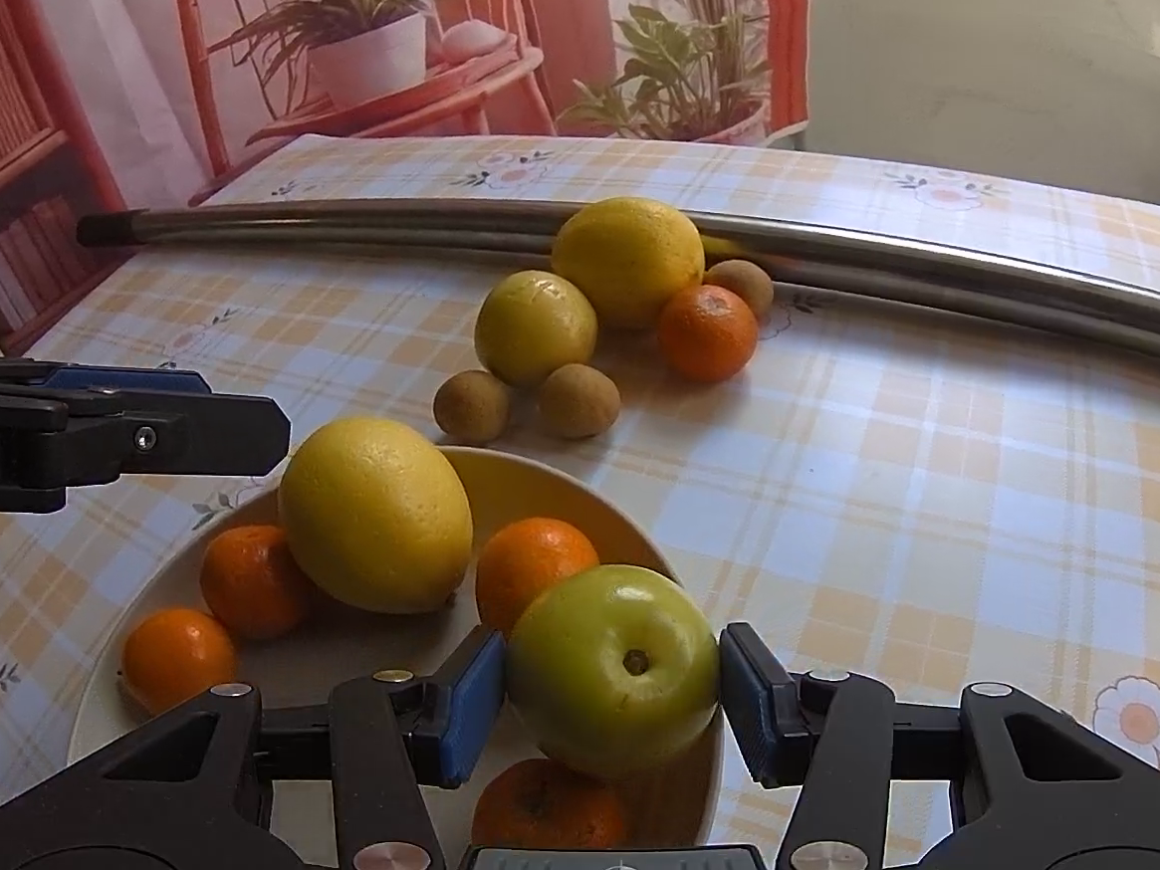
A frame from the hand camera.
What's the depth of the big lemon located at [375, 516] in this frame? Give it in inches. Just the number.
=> 7.7
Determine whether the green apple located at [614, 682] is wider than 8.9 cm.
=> no
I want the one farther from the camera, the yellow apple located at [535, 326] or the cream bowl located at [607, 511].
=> yellow apple
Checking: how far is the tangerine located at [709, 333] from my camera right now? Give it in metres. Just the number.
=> 0.264
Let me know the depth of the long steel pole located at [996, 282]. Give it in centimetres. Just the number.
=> 26.6
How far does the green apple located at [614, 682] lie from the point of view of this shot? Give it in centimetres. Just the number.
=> 12.4
